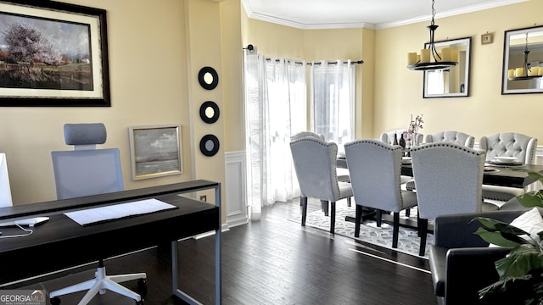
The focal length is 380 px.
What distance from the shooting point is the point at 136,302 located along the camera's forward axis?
255cm

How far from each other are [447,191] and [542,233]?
6.37 ft

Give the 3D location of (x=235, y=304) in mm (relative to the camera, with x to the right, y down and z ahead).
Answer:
(-249, 1050, 2627)

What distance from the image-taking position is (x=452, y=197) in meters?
3.16

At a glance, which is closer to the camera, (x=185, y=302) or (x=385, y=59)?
(x=185, y=302)

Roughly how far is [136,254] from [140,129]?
1183mm

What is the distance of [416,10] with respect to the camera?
17.6ft

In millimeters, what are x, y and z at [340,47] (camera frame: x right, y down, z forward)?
(1109, -1681, 6113)

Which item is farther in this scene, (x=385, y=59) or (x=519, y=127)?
(x=385, y=59)

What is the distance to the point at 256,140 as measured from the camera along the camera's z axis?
15.8ft

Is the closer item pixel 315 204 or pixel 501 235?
pixel 501 235

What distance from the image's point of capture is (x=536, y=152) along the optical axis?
4680mm

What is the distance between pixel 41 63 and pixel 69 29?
37 cm

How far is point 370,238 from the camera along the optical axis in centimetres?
393

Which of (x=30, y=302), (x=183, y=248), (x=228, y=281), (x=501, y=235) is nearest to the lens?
(x=501, y=235)

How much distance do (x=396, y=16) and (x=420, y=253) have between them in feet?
12.3

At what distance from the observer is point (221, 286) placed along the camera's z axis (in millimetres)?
2629

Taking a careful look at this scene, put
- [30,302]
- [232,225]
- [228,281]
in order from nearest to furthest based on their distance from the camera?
[30,302] < [228,281] < [232,225]

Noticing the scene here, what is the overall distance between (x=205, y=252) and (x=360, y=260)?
1.44m

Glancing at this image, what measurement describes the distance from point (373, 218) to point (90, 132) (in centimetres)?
327

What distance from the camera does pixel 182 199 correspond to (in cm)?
258

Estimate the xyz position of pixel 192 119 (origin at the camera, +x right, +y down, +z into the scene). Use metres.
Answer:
(-0.82, -0.35, 3.93)

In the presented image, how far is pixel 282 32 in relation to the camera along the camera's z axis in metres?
5.73
